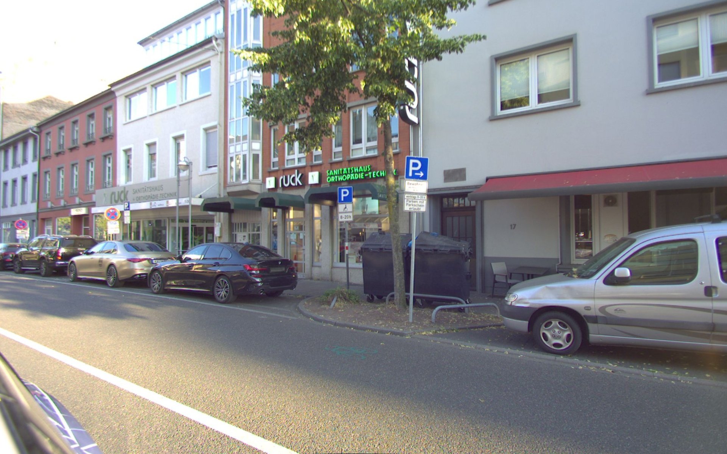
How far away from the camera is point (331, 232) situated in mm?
12896

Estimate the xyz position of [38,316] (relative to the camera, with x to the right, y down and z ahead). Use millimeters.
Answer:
(-5919, 1636, 7001)

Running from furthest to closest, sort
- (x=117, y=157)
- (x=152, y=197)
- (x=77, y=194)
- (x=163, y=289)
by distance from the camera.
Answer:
(x=77, y=194) → (x=117, y=157) → (x=152, y=197) → (x=163, y=289)

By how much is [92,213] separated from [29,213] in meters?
10.8

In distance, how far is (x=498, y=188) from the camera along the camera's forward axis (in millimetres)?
8563

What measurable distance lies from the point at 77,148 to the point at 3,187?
50.8ft

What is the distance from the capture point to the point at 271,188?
1422cm

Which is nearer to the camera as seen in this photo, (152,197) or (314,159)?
(314,159)

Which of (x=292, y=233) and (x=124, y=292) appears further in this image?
(x=292, y=233)

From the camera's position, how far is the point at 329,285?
12199 mm

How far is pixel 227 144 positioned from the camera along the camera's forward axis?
15.9 meters

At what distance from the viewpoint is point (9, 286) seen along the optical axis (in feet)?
40.9

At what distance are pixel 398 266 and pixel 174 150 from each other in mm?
15638

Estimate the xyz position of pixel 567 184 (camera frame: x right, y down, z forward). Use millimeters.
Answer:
(4173, -810, 7538)

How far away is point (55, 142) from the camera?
2666 centimetres

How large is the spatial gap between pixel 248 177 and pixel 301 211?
2672 millimetres

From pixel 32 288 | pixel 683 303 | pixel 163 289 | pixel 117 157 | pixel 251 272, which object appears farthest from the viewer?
pixel 117 157

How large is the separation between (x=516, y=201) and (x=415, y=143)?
3336 millimetres

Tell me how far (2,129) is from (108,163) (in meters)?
19.9

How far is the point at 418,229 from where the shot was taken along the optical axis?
11100mm

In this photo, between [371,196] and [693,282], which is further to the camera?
[371,196]

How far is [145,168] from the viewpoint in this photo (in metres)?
19.8

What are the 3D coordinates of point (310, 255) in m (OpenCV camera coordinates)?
(-1.67, 1.01, 13.29)
